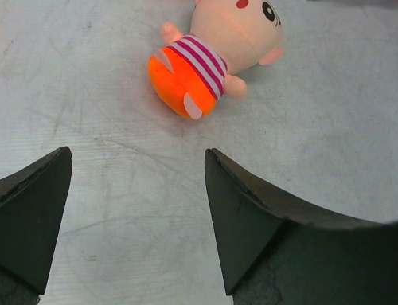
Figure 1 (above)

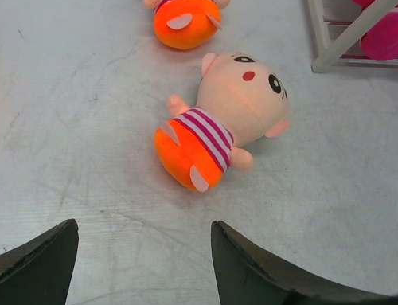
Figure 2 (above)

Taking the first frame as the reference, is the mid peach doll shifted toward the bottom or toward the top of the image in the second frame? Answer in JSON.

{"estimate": "toward the bottom"}

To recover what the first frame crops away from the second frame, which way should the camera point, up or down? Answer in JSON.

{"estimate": "up"}

